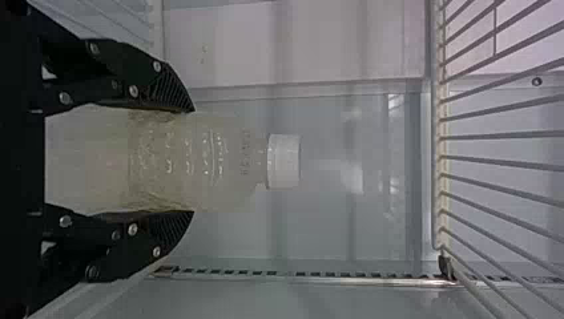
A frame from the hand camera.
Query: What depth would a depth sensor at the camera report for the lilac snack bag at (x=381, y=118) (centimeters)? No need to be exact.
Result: Not in frame
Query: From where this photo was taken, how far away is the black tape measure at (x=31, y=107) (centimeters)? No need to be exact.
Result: No black tape measure in this image
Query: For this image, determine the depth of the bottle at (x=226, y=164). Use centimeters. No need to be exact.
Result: Approx. 15 cm
